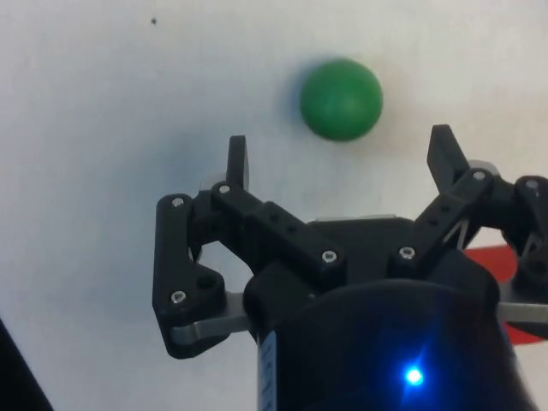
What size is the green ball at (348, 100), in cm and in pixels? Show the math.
Actual size ≈ 4.2 cm
Opposite edges: (300, 100), (382, 100)
Size in the image = 382 - 300 = 82 px
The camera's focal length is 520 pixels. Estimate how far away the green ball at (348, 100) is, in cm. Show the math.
Depth = focal length * actual size / size in the image = 520 * 4.2 / 82 = 26.6 cm
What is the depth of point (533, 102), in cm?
30.3
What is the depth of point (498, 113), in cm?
30.7
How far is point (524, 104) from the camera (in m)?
0.304
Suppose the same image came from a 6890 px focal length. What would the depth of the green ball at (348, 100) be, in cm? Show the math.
Depth = focal length * actual size / size in the image = 6890 * 4.2 / 82 = 352.9 cm
